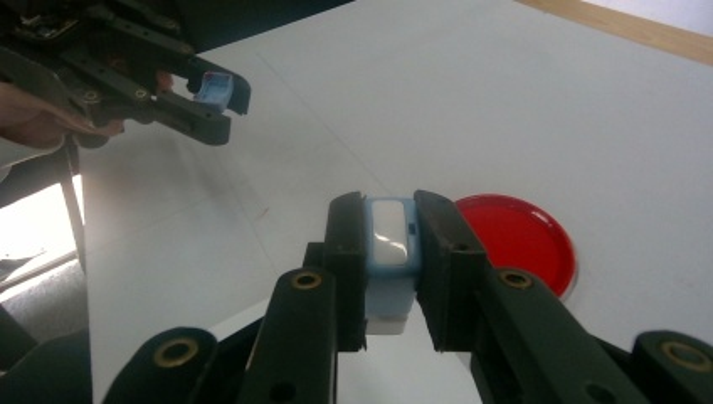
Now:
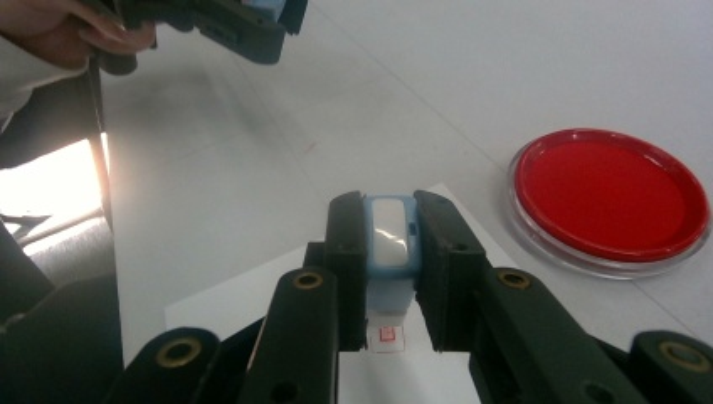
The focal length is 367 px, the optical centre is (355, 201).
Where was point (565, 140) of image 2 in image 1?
[476, 204]
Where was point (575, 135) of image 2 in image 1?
[483, 200]
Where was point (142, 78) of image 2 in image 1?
[114, 146]
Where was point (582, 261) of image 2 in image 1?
hidden
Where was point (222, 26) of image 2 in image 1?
[178, 125]
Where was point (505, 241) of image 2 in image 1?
hidden
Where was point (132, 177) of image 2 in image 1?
[105, 245]
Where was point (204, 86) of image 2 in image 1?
[172, 154]
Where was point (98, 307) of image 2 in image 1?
[74, 363]
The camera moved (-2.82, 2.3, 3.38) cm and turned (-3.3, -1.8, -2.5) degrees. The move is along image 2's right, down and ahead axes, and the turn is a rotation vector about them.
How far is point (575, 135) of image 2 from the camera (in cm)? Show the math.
In image 1: (483, 200)
Lens distortion: small
With the camera's turn undone = (483, 200) rotated by (3.3, 1.8, 2.5) degrees = (497, 185)
Shift in x = 497 - 575 = -78 px
Pixels from centre = 497 - 355 = 142 px
Depth = (focal length * move right - pixels from centre * move ahead) / shift = (367 * (-2.82) - 142 * 3.38) / (-78) = (-1034.94 - 479.96) / (-78) = -1514.9 / (-78) = 19.4 cm
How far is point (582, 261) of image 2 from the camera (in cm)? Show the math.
In image 1: hidden, so can't triangulate
Estimated depth: about 15.0 cm
